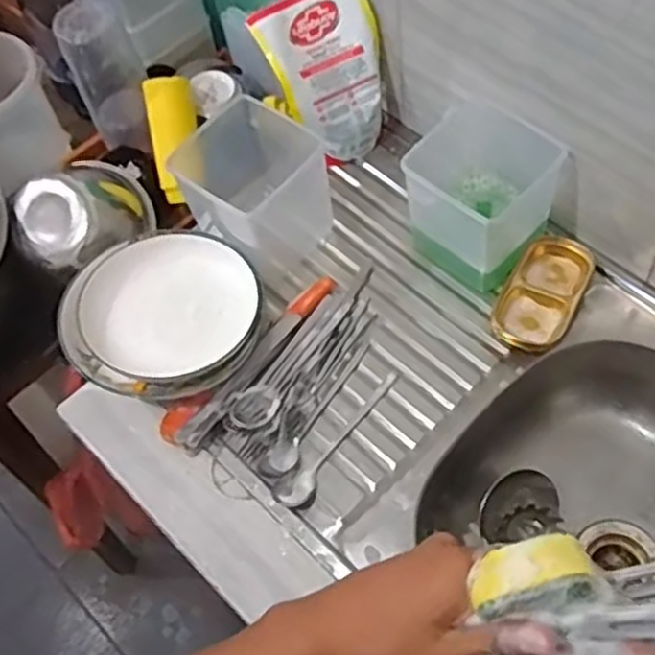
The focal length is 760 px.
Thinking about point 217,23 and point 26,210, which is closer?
point 26,210

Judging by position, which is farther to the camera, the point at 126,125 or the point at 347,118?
the point at 126,125

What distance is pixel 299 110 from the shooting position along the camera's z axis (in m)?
0.952

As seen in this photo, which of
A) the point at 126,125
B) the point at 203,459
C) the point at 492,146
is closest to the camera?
the point at 203,459

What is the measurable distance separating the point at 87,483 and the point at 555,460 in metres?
0.689

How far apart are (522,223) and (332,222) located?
24.3 cm

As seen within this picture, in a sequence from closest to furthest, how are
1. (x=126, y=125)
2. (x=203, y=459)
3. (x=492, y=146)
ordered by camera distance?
(x=203, y=459)
(x=492, y=146)
(x=126, y=125)

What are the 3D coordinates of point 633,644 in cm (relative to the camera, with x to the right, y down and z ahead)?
(15.7, 16.2, 36.7)

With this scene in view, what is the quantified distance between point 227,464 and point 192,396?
3.36 inches

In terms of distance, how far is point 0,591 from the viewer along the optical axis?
5.229 feet

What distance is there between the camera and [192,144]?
0.896 metres

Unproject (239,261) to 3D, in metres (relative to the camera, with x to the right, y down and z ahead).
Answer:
(-0.097, -0.073, 0.876)

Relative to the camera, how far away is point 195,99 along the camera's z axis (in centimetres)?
101.7

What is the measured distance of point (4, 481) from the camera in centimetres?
170.4

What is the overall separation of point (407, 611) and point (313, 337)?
51.2cm

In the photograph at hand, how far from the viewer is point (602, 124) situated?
2.484ft

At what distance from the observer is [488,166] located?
0.936 meters

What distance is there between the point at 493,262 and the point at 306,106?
30.7cm

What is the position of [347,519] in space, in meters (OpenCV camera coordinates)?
(0.023, 0.203, 0.786)

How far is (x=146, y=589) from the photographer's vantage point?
1551 mm

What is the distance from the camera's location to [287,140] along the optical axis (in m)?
0.994

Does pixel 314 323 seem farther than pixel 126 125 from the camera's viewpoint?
No

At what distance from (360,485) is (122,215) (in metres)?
0.464
